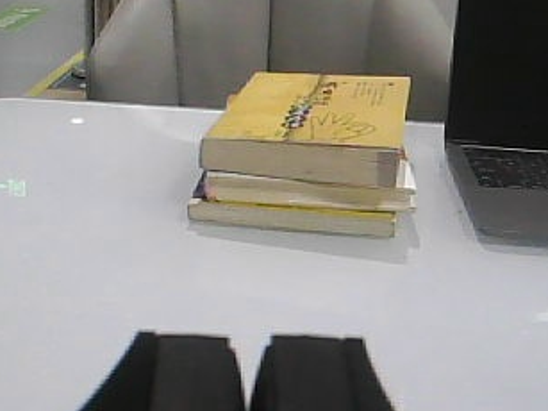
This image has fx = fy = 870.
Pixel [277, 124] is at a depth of 671 millimeters.
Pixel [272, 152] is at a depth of 633 millimeters.
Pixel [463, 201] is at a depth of 710 millimeters.
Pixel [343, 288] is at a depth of 566 millimeters.
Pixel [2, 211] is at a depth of 650 millimeters.
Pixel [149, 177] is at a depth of 729 millimeters.
